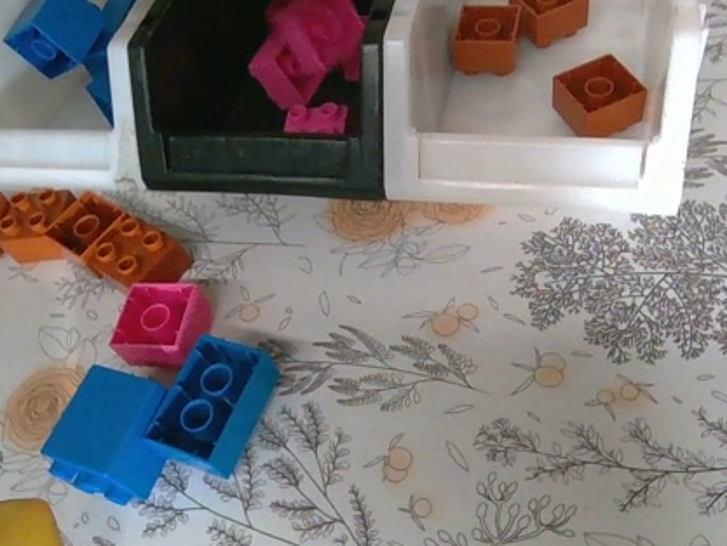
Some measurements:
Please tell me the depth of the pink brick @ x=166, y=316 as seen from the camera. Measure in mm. 296 mm
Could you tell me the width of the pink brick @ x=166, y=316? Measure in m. 0.039 m
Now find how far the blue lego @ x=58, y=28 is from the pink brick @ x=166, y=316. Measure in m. 0.191 m
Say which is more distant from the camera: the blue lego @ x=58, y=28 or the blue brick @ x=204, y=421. The blue lego
